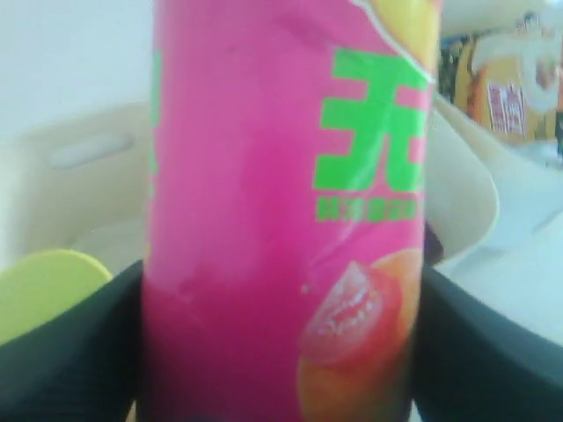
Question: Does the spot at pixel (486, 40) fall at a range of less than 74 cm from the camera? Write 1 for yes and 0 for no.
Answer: 1

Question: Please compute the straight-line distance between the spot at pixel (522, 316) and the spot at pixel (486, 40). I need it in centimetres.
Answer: 26.1 cm

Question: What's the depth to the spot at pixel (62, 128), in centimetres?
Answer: 35.8 cm

